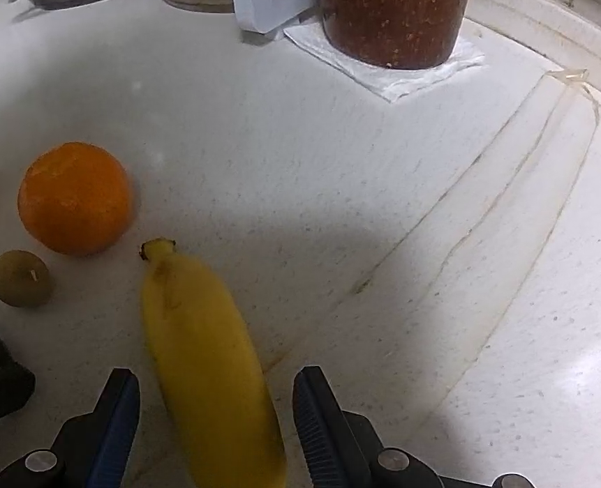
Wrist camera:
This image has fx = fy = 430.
Point x=274, y=12 — depth? Reply in plain English.
It's 23.9 centimeters away.
Work out how far point x=464, y=423 is from point x=329, y=91. Reply in plain English.
About 17.6 centimeters.
Give the depth of point x=45, y=51 relative to the camera. Reply in plain English.
Point x=45, y=51 sits about 27.7 centimeters away.
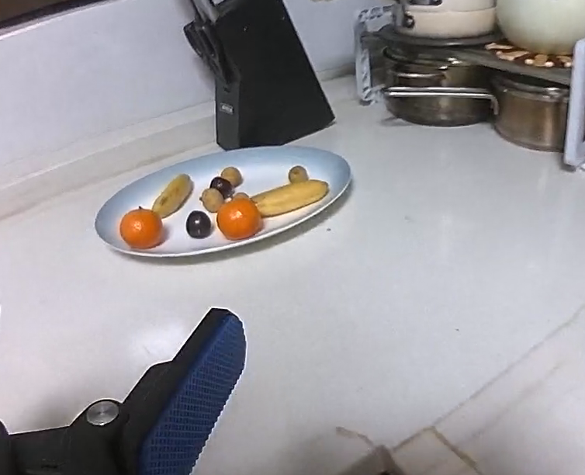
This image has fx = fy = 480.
Point x=421, y=216 — depth? Reply in plain English.
It's 49.6 centimeters away.
Work out how far point x=550, y=358 is from point x=493, y=171. Reply in plain English.
About 30.5 centimeters.
Give the depth of point x=550, y=358 relative to the camera. Reply in plain English.
Point x=550, y=358 sits about 30.7 centimeters away.
